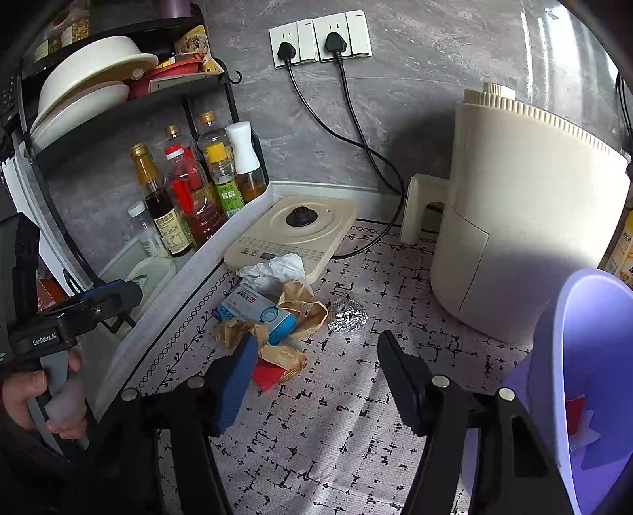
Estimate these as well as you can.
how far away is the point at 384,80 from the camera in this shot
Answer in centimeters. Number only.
28.2

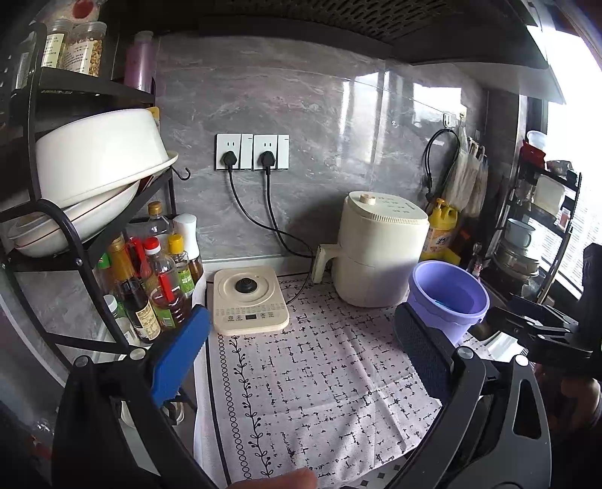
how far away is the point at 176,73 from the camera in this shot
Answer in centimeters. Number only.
36.5

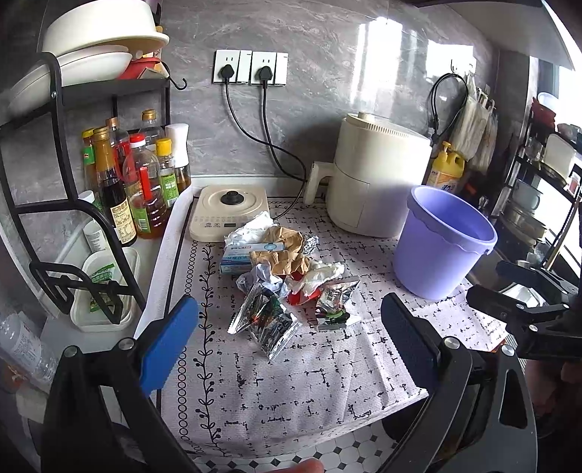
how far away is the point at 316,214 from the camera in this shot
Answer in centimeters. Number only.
58.1

